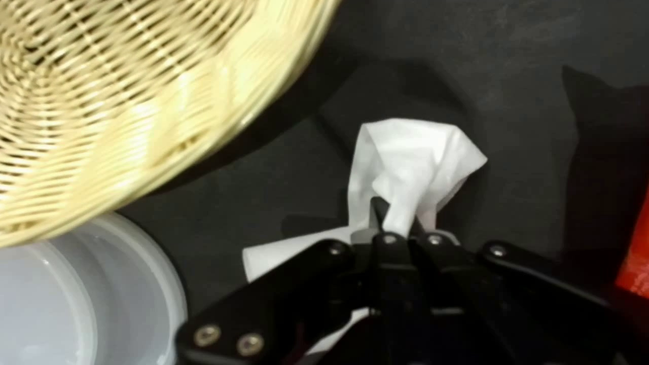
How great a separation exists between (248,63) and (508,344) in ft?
0.386

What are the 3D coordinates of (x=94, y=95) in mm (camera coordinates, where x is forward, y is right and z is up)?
(174, -108, 41)

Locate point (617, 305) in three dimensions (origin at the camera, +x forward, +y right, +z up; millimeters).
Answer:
(94, 74, -31)

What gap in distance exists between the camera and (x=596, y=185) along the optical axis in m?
0.169

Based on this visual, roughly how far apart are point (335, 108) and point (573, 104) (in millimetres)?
105

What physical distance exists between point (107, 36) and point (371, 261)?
0.154m

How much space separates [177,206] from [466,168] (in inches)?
5.42

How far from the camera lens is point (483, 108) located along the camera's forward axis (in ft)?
0.547

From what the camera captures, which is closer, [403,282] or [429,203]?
[403,282]

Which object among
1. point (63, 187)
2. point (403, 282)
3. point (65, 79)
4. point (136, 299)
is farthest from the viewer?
point (136, 299)

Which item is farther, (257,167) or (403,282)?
(257,167)

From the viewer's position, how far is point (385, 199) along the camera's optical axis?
0.492ft

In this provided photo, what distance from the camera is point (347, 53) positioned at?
167 mm

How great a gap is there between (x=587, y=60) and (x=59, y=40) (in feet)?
0.767

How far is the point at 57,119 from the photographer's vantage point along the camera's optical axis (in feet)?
0.586

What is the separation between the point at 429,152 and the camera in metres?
0.145

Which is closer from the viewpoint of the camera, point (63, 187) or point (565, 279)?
point (565, 279)

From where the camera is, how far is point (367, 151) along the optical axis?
0.155m

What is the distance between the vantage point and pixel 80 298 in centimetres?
19.0

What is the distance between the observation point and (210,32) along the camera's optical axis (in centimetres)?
16.7

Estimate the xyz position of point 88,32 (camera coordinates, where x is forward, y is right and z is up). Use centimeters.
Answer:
(16.8, -10.7, 6.8)

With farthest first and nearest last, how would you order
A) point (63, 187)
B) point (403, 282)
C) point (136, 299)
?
point (136, 299)
point (63, 187)
point (403, 282)

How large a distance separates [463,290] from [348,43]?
4.63 inches
